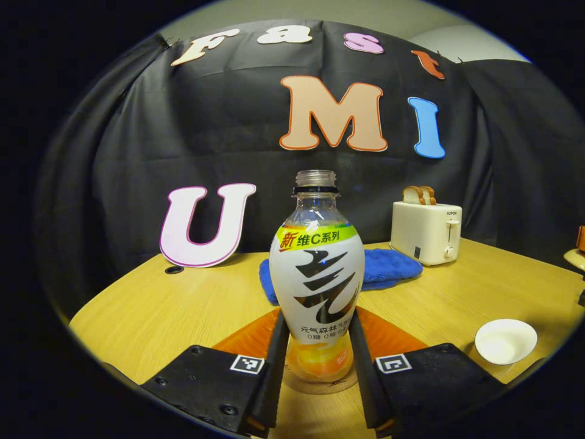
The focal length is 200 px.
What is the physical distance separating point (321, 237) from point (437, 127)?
880 mm

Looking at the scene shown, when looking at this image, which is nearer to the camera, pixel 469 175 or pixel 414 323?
pixel 414 323

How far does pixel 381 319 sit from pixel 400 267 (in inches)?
11.45

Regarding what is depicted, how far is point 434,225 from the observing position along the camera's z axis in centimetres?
35.7

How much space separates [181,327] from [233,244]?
11.64 inches

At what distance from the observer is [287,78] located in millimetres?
527

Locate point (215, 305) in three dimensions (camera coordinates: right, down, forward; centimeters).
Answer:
(-14.0, 16.7, 29.2)

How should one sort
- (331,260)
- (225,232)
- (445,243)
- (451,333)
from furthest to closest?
(225,232)
(445,243)
(451,333)
(331,260)

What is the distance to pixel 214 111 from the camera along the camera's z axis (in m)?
0.543

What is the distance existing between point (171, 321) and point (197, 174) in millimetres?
501

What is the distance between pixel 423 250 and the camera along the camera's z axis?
379 mm

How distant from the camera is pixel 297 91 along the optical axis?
0.538m

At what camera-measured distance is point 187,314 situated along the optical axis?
0.838 feet

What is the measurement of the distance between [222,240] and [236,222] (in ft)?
0.224

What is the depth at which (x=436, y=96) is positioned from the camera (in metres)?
0.532

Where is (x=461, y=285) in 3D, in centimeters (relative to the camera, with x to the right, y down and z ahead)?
(33.2, 15.3, 25.8)

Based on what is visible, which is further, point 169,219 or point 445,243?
point 169,219

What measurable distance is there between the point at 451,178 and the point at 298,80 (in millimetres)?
768

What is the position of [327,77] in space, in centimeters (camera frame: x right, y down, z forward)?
(10.5, -60.7, 54.1)

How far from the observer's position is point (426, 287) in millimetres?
284

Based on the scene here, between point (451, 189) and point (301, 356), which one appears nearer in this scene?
point (301, 356)

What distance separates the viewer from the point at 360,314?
0.113m

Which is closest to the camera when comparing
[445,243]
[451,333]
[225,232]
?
[451,333]
